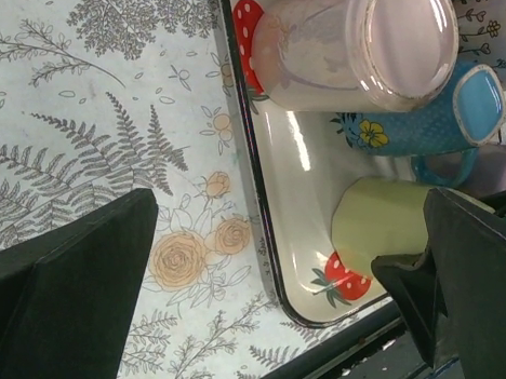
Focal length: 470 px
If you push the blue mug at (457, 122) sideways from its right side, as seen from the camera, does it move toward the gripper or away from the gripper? Toward the gripper.
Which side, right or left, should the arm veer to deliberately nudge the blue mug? Right.
